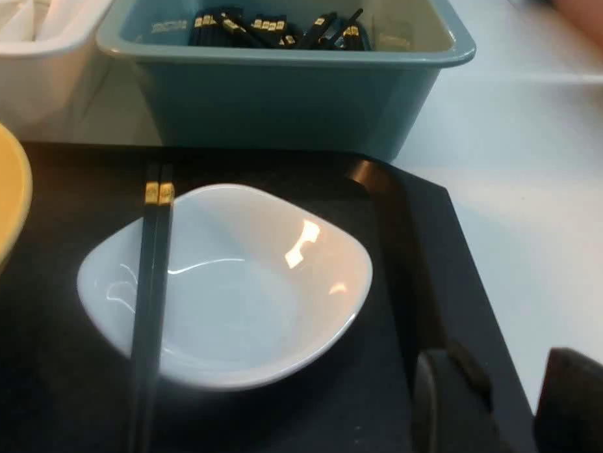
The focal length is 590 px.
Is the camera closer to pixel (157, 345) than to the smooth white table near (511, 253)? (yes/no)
yes
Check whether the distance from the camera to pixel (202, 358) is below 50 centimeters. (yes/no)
yes
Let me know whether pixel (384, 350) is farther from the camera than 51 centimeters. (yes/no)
no
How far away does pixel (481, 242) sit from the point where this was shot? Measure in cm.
36.0 centimeters
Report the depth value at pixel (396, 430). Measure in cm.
24.9 centimeters
